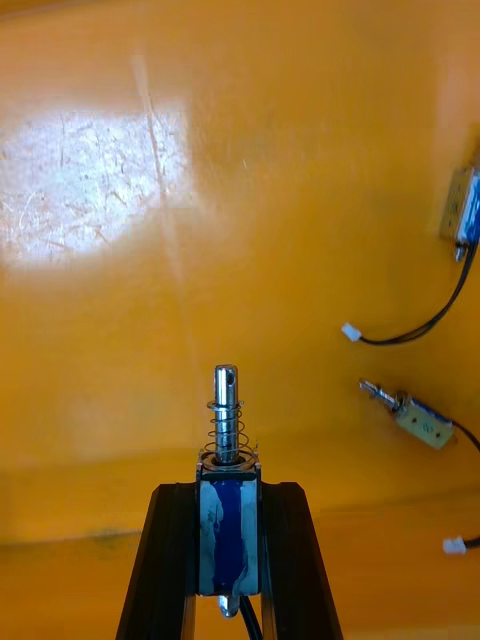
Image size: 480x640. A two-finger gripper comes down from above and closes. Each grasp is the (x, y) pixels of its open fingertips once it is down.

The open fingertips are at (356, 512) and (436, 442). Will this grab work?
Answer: No

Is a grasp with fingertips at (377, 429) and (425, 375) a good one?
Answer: Yes

